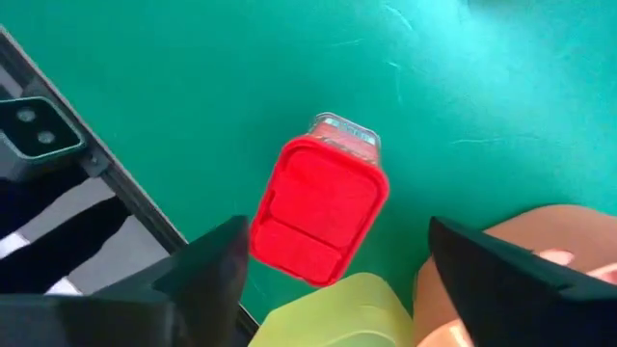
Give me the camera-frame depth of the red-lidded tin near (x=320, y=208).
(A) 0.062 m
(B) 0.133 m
B
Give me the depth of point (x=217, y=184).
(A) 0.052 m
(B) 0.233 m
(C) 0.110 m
B
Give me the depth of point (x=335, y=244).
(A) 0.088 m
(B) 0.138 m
B
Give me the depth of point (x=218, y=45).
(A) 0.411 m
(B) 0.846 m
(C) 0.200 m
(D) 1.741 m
C
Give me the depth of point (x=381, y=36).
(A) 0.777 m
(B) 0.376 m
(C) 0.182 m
C
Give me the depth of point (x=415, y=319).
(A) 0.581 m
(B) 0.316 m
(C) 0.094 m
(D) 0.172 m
D
